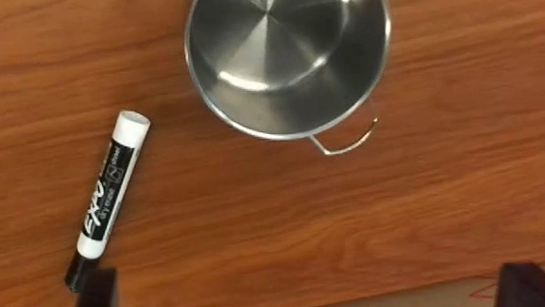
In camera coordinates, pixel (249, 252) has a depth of 43.5 cm.
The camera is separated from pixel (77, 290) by 41.1 cm.
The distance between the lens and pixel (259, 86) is 38.1 cm.
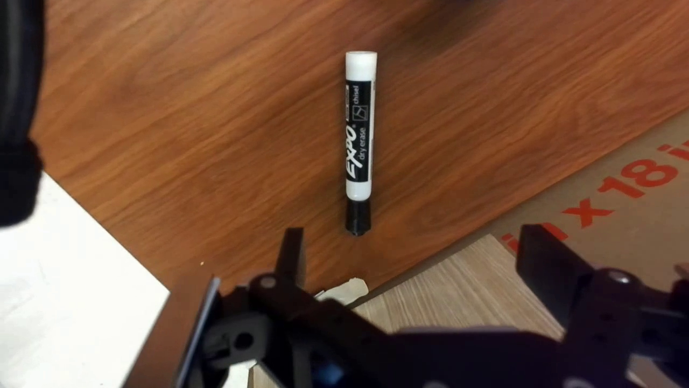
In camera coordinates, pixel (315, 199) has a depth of 26.8 cm.
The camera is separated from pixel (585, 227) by 25.8 cm.
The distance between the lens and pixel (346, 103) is 22.7 cm.
